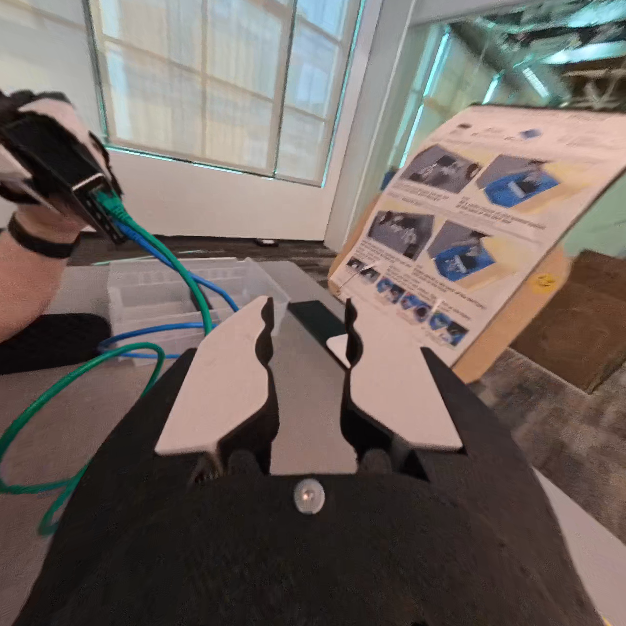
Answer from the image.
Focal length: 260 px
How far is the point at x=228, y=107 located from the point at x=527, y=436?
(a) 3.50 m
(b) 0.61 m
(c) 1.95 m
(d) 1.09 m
a
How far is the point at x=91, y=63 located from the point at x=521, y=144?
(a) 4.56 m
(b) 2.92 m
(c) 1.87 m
b
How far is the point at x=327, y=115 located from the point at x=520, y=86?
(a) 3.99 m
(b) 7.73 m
a
